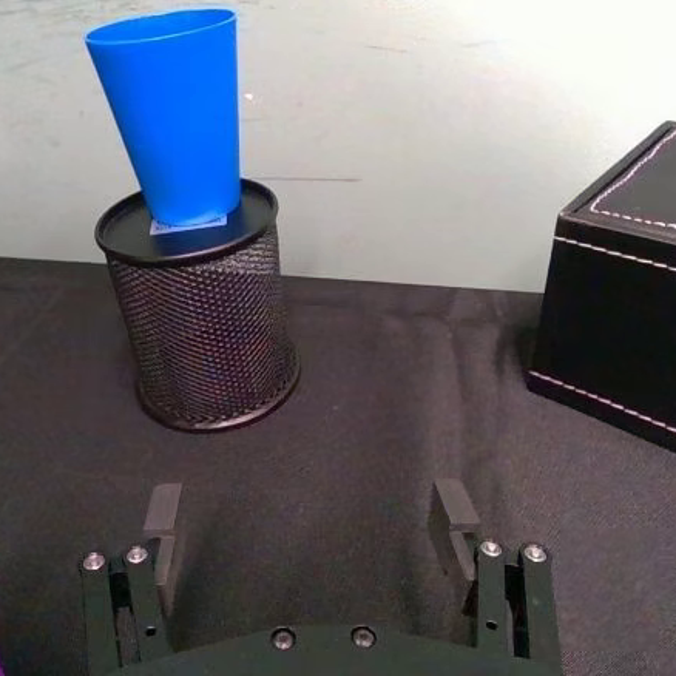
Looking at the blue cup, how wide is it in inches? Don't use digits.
Two inches
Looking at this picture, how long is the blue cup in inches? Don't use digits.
Four inches
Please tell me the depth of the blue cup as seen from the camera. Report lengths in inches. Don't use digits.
Nine inches
